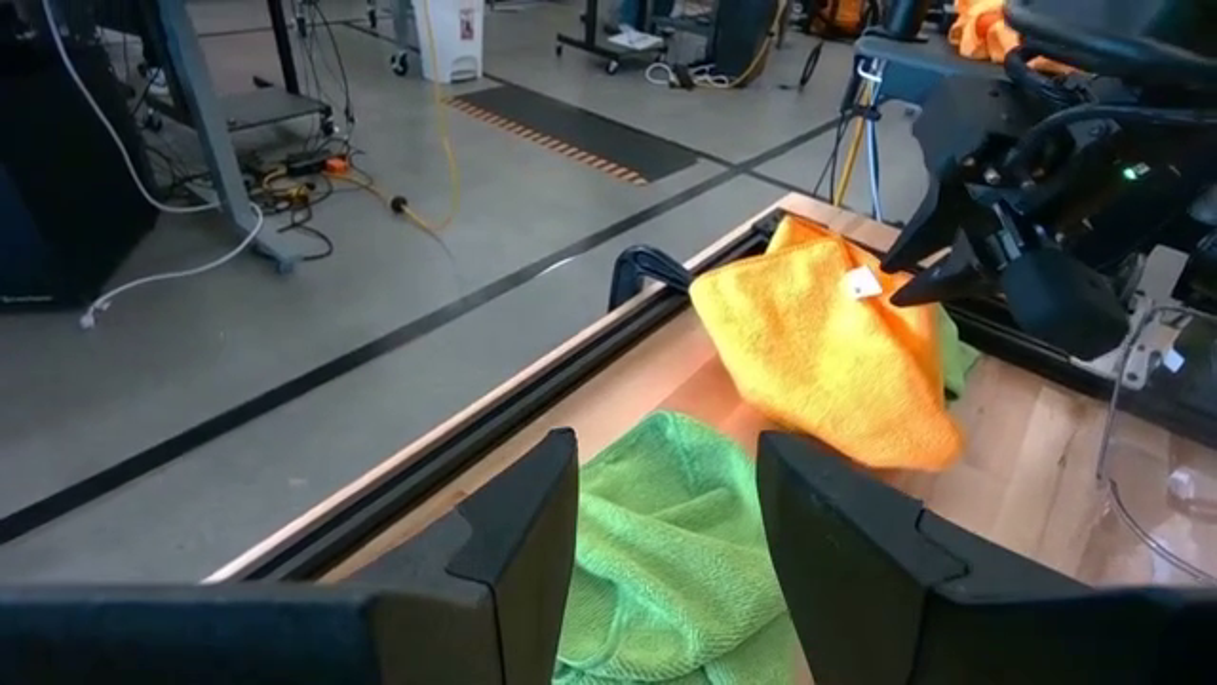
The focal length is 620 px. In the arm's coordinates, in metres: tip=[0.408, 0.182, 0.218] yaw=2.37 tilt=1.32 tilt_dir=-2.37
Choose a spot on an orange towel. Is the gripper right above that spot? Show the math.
Orange towel: pixel (830, 352)
Spot straight below the gripper: below the picture
Gap right in the picture ≈ 0.147 m
Gap up in the picture ≈ 0.252 m
Picture right, in the arm's axes = (cos(yaw), sin(yaw)) = (cos(2.37), sin(2.37)) = (-0.717, 0.697)
Picture up, in the arm's axes = (-sin(yaw), cos(yaw)) = (-0.697, -0.717)
Move = gap right × picture right + gap up × picture up = 0.147 × (-0.717, 0.697) + 0.252 × (-0.697, -0.717) = (-0.281, -0.078) m
Goal = tip + move = (0.408, 0.182) + (-0.281, -0.078) = (0.127, 0.104) m
Length of the move = √((-0.281)² + (-0.078)²) = 0.292 m
Lined up (within 0.02 m)? 0.292 ≥ 0.02, so no
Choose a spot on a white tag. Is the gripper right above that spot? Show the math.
White tag: pixel (864, 286)
Spot straight below the gripper: below the picture
Gap right in the picture ≈ 0.170 m
Gap up in the picture ≈ 0.285 m
Picture right, in the arm's axes = (cos(yaw), sin(yaw)) = (cos(2.37), sin(2.37)) = (-0.717, 0.697)
Picture up, in the arm's axes = (-sin(yaw), cos(yaw)) = (-0.697, -0.717)
Move = gap right × picture right + gap up × picture up = 0.170 × (-0.717, 0.697) + 0.285 × (-0.697, -0.717) = (-0.321, -0.086) m
Goal = tip + move = (0.408, 0.182) + (-0.321, -0.086) = (0.087, 0.096) m
Length of the move = √((-0.321)² + (-0.086)²) = 0.332 m
Lined up (within 0.02 m)? 0.332 ≥ 0.02, so no
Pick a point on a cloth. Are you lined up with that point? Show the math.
Cloth: pixel (677, 619)
Spot straight below the gripper: below the picture
Gap right in the picture ≈ 0.036 m
Gap up in the picture ≈ 0.080 m
Picture right, in the arm's axes = (cos(yaw), sin(yaw)) = (cos(2.37), sin(2.37)) = (-0.717, 0.697)
Picture up, in the arm's axes = (-sin(yaw), cos(yaw)) = (-0.697, -0.717)
Move = gap right × picture right + gap up × picture up = 0.036 × (-0.717, 0.697) + 0.080 × (-0.697, -0.717) = (-0.082, -0.032) m
Goal = tip + move = (0.408, 0.182) + (-0.082, -0.032) = (0.326, 0.150) m
Length of the move = √((-0.082)² + (-0.032)²) = 0.088 m
Lined up (within 0.02 m)? 0.088 ≥ 0.02, so no
